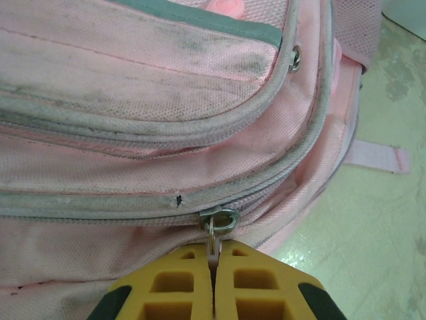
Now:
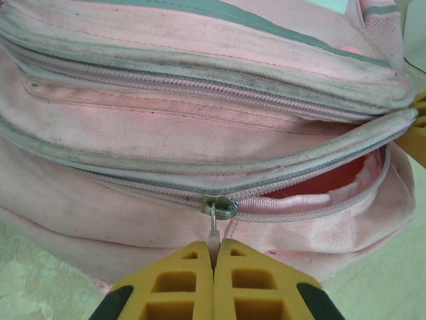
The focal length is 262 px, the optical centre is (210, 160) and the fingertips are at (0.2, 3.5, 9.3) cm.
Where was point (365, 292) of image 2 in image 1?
[338, 274]
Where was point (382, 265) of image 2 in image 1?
[357, 242]
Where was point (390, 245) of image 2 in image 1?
[366, 220]
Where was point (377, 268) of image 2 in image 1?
[352, 246]
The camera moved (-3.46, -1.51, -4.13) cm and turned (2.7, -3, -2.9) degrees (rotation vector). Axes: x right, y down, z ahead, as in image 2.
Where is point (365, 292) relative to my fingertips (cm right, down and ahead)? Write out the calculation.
Same point in image 1: (338, 274)
Lens distortion: small
Without the rotation = (338, 274) rotated by (-2.7, 3, 2.9) degrees = (352, 299)
Shift in x = 352 - 365 = -13 px
Pixels from centre = 352 - 210 = 142 px
Depth = (focal length × move right - pixels from centre × move ahead) / shift = (262 × (-3.46) - 142 × (-4.13)) / (-13) = (-906.52 - (-586.46)) / (-13) = -320.06 / (-13) = 24.6 cm
Right of the camera ≈ 14.7 cm
Down from the camera ≈ 12.5 cm
Offset = (right, down, depth) - fingertips = (14.7, 12.5, 24.6) - (0.2, 3.5, 9.3) = (14.5, 9.0, 15.3) cm
Would closing now pinch that exact spot? no
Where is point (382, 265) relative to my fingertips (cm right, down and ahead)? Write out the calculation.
Same point in image 1: (357, 242)
Lens distortion: small
Without the rotation = (357, 242) rotated by (-2.7, 3, 2.9) degrees = (373, 267)
Shift in x = 373 - 382 = -9 px, too small to triangulate
Estimated depth ≈ 25.2 cm
Right of the camera ≈ 16.8 cm
Down from the camera ≈ 10.2 cm
Offset = (right, down, depth) - fingertips = (16.8, 10.2, 25.2) - (0.2, 3.5, 9.3) = (16.6, 6.7, 15.9) cm
Would closing now pinch that exact spot? no
